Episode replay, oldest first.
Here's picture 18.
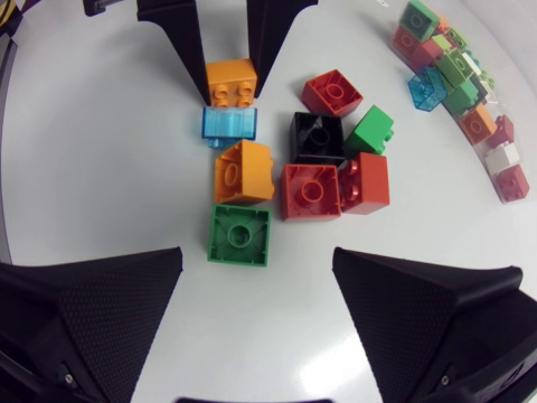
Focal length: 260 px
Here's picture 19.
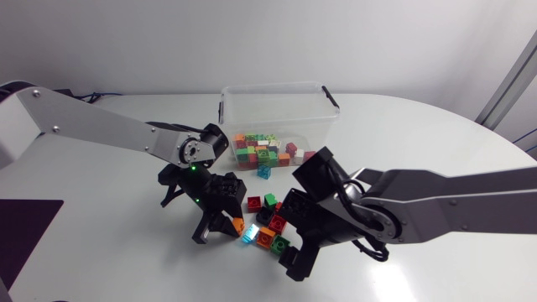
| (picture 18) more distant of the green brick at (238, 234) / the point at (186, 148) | The point at (186, 148). |
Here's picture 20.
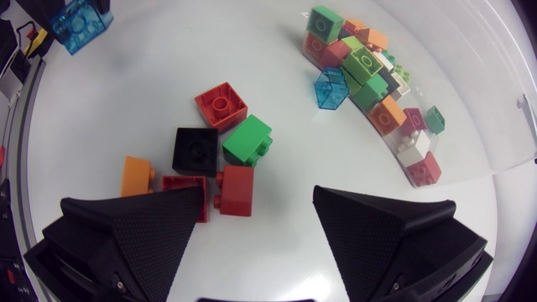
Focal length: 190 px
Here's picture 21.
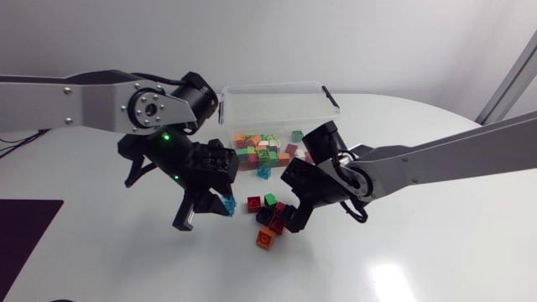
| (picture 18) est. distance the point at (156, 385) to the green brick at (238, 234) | 12.2 centimetres. |
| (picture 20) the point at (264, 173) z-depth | 15.2 centimetres. |
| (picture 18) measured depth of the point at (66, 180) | 15.0 centimetres. |
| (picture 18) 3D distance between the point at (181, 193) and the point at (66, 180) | 9.9 centimetres. |
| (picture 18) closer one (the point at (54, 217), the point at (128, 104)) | The point at (54, 217). |
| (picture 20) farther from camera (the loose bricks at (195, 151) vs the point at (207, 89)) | The point at (207, 89). |
